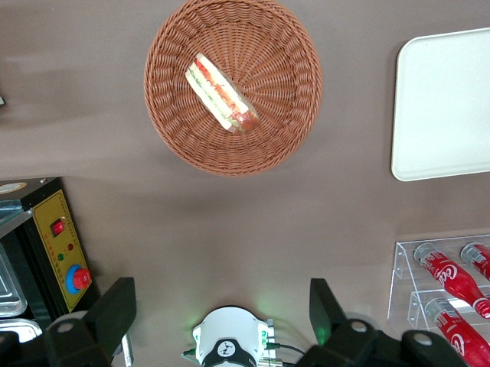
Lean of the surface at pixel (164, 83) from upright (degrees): 30°
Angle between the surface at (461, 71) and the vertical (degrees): 90°
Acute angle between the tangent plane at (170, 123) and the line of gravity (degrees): 30°
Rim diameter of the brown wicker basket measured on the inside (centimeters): 27.4 cm
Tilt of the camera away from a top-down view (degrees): 21°
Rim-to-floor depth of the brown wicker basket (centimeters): 4.7 cm
